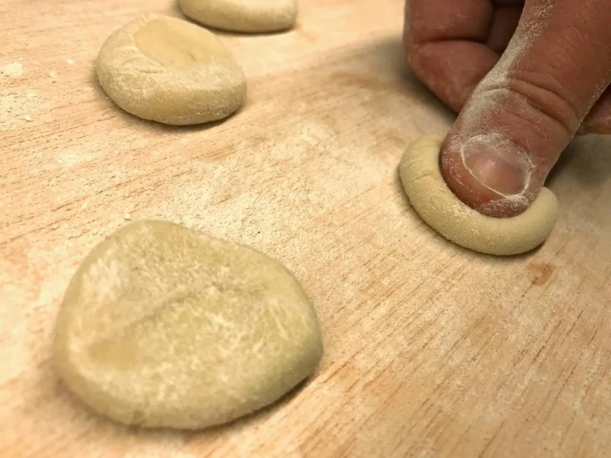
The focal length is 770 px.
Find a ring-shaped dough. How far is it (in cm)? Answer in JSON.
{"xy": [465, 216], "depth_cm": 14.9}
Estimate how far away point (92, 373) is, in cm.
11.4
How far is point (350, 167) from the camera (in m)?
0.162
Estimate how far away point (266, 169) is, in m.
0.156
